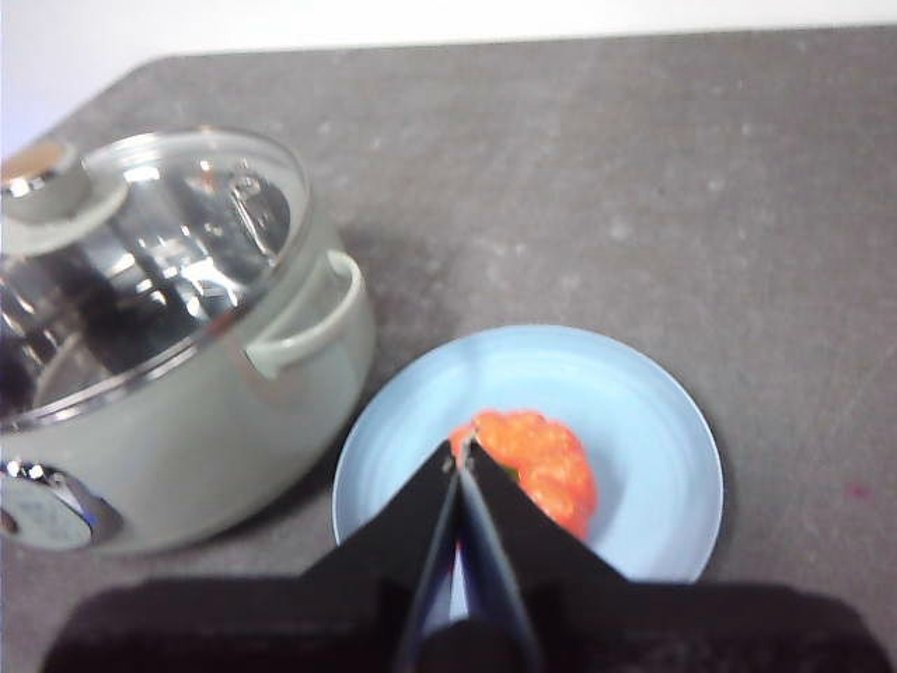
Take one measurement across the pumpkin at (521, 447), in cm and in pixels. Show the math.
Physical span: about 7.1 cm
Opposite edges: (475, 415), (597, 500)
Span in pixels = sqrt((597 - 475)^2 + (500 - 415)^2) = 149 px
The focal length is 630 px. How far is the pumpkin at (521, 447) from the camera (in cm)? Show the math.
Distance from the camera = focal length * physical span / span in pixels = 630 * 7.1 / 149 = 30.0 cm
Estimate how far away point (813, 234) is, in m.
0.43
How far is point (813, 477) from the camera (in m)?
0.32
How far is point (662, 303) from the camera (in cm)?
41.9
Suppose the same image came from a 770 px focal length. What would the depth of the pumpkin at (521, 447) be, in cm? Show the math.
Distance from the camera = focal length * physical span / span in pixels = 770 * 7.1 / 149 = 36.7 cm
